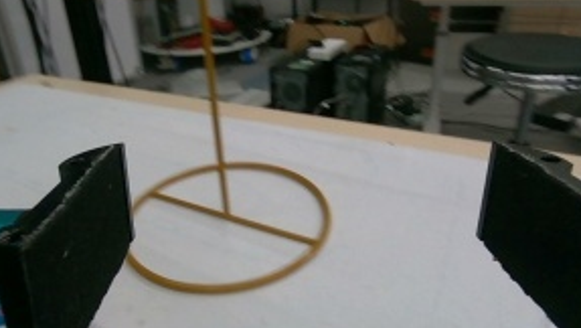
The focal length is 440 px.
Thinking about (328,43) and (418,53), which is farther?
(418,53)

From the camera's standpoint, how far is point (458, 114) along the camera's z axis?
215.6cm

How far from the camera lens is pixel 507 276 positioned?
0.919 ft

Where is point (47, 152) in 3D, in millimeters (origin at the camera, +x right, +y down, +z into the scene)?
(-258, -12, 449)

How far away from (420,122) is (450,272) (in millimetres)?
1823

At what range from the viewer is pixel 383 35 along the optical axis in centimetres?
269.3

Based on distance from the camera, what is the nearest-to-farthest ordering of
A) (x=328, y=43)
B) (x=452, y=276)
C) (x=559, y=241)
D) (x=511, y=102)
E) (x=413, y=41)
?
(x=559, y=241) < (x=452, y=276) < (x=328, y=43) < (x=511, y=102) < (x=413, y=41)

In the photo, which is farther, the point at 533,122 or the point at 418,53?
the point at 418,53

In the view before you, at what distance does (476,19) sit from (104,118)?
8.026 ft

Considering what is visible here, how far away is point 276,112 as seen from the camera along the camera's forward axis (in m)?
0.56

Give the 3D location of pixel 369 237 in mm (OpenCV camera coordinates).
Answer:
(55, 52, 316)

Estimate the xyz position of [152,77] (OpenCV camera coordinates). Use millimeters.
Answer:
(-895, -558, 2780)

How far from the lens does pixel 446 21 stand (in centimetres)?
168.8

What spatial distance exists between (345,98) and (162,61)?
1.62m

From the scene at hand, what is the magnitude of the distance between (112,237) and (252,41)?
3.09m

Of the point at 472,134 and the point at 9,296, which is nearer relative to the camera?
the point at 9,296

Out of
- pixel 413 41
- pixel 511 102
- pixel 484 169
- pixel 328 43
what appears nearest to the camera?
pixel 484 169

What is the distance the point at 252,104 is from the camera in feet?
6.27

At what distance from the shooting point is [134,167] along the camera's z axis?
417 mm

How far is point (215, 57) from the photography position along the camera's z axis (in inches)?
121.43

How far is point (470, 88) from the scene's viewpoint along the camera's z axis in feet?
8.04

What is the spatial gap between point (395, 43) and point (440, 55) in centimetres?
106.1

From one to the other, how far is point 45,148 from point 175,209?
0.685ft
